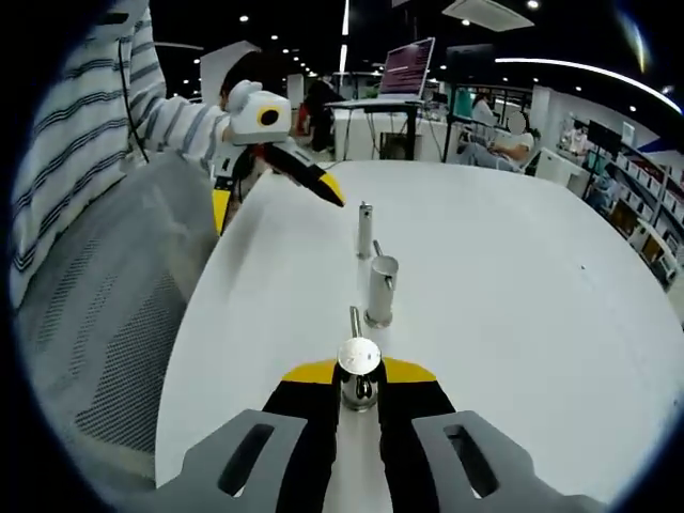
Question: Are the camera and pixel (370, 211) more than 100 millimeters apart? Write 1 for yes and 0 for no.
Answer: 1

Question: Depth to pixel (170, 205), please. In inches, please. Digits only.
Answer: 9

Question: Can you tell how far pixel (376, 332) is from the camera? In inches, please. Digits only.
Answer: 7

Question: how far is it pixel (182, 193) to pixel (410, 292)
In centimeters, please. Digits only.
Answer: 34

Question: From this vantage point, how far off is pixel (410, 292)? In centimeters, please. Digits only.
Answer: 22

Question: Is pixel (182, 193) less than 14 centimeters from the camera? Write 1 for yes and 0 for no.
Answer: 0

